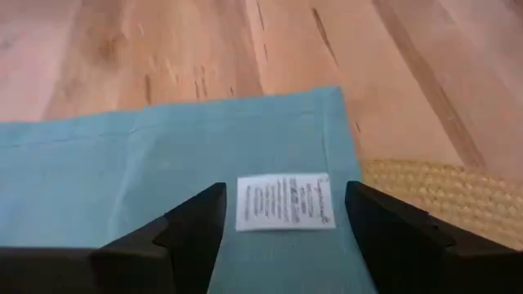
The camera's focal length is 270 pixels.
**Question:** Estimate the physical length of the white care label from the picture. In centimeters, please. Just the number.
**Answer:** 4.1

**Question:** Width across the white care label, please. In centimeters, please. Just the number.
**Answer:** 2.5

**Question:** Say the depth of the white care label. In centimeters, please. Just the number.
**Answer:** 11.4

